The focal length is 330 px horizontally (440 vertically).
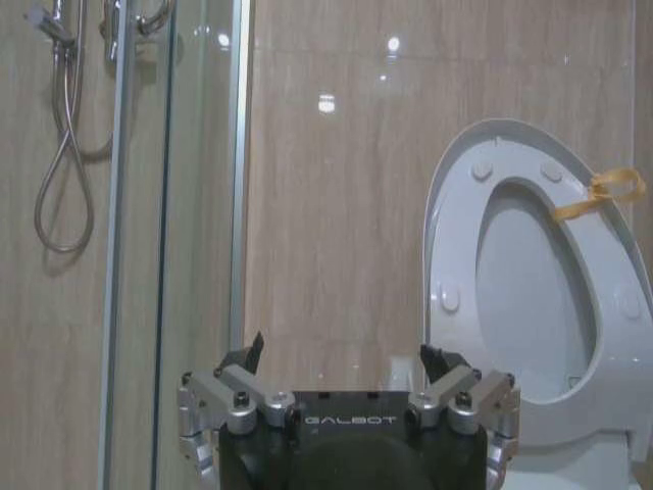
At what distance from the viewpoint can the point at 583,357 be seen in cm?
57.1

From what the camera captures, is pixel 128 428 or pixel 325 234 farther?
pixel 325 234

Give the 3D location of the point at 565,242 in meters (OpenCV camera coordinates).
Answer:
(0.447, -0.009, 0.612)

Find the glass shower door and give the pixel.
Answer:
[174, 246]

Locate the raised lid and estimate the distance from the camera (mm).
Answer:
(540,286), 621 mm

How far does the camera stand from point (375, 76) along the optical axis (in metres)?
0.921

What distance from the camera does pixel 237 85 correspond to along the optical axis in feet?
2.826

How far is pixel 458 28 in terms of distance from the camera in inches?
36.82

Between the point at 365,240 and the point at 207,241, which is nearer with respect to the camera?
the point at 207,241

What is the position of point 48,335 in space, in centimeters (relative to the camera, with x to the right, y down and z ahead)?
(-73.2, 17.0, 86.7)

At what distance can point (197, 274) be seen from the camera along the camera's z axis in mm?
664

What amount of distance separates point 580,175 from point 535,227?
107 mm

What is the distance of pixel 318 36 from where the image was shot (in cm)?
92.7

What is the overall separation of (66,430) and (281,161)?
0.764m

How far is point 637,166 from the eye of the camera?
2.944ft

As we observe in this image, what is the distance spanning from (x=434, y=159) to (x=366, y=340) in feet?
1.347

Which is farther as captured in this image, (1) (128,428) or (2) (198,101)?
(2) (198,101)

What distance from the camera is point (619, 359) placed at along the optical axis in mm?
516

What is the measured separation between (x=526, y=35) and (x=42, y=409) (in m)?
1.516
